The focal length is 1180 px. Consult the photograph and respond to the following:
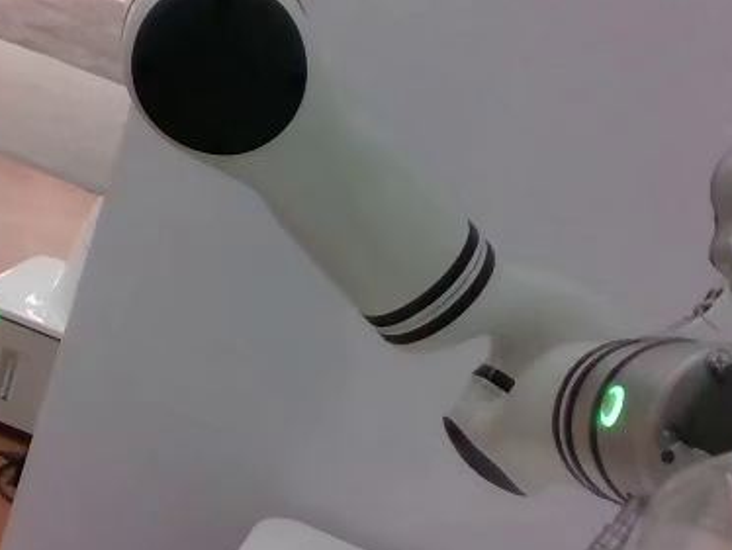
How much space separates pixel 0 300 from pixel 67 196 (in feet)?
4.55

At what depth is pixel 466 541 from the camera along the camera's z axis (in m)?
0.77

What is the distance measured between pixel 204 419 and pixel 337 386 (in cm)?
9.4

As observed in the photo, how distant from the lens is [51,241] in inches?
115.10

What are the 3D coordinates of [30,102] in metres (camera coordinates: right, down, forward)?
(-1.137, -0.584, 3.989)

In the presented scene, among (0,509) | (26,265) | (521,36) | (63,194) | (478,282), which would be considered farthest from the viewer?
(63,194)

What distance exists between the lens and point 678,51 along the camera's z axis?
685 millimetres

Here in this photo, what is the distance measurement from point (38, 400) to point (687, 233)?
147.8 cm

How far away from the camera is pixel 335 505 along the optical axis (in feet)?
2.53

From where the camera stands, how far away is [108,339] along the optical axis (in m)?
0.77

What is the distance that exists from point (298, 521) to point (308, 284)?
0.520ft

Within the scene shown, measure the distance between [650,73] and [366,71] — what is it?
0.530 ft

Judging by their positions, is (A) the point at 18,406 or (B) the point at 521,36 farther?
(A) the point at 18,406

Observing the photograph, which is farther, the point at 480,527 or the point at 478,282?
the point at 480,527

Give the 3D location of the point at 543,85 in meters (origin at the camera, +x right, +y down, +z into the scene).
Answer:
(0.102, -0.110, 0.699)

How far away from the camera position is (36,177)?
3.38m

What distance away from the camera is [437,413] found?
74.7 centimetres

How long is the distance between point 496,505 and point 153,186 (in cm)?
29.6

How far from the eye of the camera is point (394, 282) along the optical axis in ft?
1.59

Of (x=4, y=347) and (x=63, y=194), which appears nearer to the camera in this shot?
(x=4, y=347)

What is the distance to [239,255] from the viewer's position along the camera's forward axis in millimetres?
741

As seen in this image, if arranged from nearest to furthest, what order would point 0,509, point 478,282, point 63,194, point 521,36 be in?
point 478,282 → point 521,36 → point 0,509 → point 63,194

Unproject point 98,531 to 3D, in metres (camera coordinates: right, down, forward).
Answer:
(-0.184, 0.177, 0.806)
